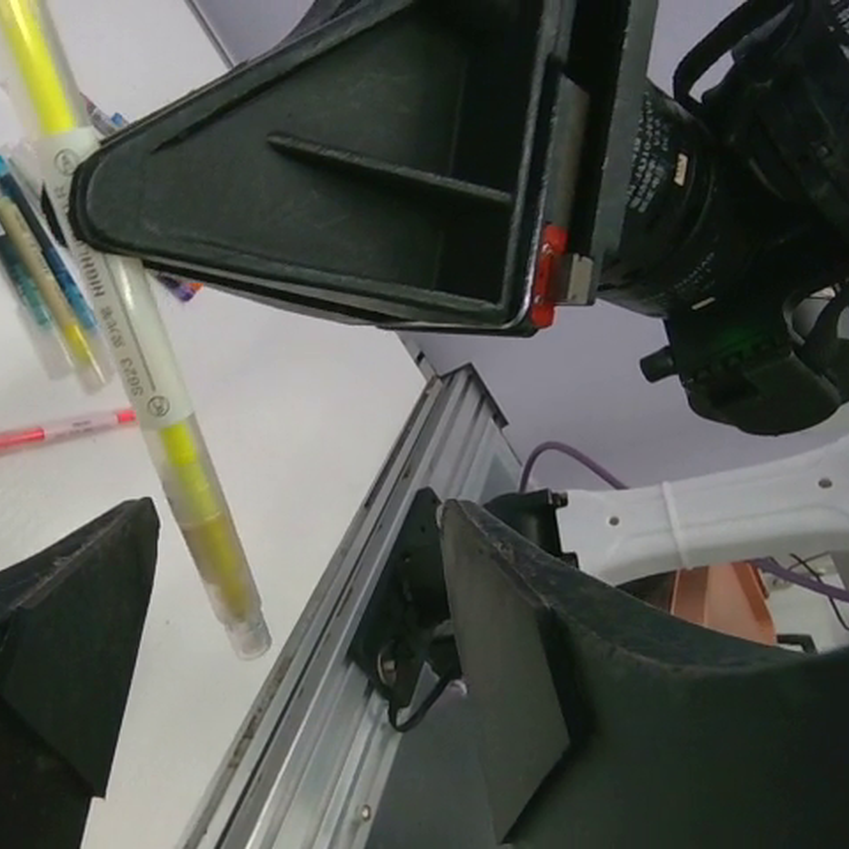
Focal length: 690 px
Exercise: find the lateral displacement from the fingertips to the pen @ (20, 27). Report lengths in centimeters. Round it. left by 4 cm
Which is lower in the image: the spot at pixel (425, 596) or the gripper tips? the spot at pixel (425, 596)
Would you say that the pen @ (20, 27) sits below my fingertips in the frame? no
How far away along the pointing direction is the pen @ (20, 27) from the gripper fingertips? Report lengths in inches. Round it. 1 in
